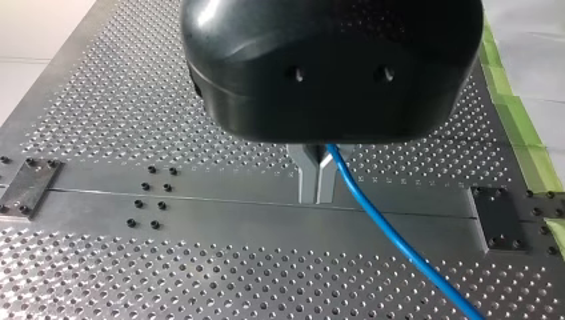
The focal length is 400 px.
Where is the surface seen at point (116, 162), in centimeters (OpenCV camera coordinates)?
(-24.5, -1.5, 58.4)

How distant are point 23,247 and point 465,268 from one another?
533 mm

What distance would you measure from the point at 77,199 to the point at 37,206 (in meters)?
0.05

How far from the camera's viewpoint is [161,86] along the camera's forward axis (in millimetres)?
700

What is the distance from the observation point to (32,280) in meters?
0.46

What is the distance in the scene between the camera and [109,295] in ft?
1.49

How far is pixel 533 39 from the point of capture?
0.84 meters

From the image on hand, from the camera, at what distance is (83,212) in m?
0.53

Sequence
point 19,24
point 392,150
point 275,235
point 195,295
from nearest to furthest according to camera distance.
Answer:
point 195,295 < point 275,235 < point 392,150 < point 19,24

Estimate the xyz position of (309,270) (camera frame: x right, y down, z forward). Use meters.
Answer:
(0.027, 0.115, 0.480)

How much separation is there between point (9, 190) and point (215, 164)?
271mm

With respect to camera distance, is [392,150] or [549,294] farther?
[392,150]

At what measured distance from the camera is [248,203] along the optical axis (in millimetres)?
542

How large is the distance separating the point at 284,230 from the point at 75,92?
0.44 meters

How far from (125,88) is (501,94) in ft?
2.12

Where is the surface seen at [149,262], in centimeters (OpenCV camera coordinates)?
(-16.3, 10.6, 48.3)

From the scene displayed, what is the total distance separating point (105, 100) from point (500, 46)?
29.49 inches

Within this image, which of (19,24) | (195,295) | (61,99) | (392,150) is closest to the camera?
(195,295)

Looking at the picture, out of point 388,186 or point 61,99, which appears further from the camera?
point 61,99

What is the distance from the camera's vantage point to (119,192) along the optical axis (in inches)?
21.59

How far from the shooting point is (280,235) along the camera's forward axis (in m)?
0.51

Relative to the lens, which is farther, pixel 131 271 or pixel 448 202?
pixel 448 202

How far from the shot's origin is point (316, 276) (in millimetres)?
479
